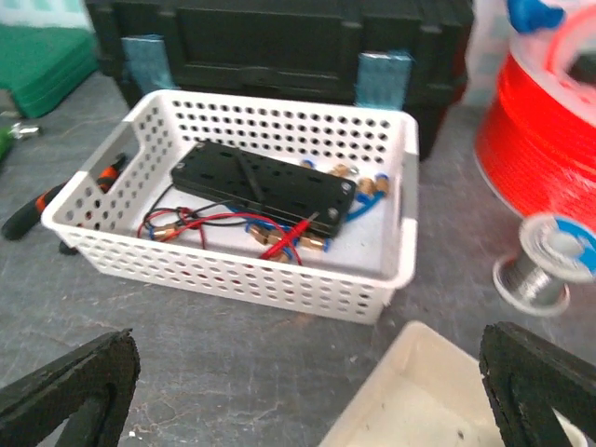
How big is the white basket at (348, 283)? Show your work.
True size ≈ 29.4 cm
Opposite edges: (68, 182), (416, 221)
Apparent size = sqrt((416 - 68)^2 + (221 - 182)^2) = 350 px
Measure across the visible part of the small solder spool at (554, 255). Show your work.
True size ≈ 8.6 cm
Opposite edges: (519, 309), (577, 222)
Apparent size = sqrt((577 - 519)^2 + (309 - 222)^2) = 105 px
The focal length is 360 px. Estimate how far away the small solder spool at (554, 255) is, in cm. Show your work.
Depth = focal length * true size / apparent size = 360 * 8.6 / 105 = 29.5 cm
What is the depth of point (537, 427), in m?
0.077
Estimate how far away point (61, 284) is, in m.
0.343
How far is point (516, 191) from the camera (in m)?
0.374
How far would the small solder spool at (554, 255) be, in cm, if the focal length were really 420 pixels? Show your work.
Depth = focal length * true size / apparent size = 420 * 8.6 / 105 = 34.4 cm
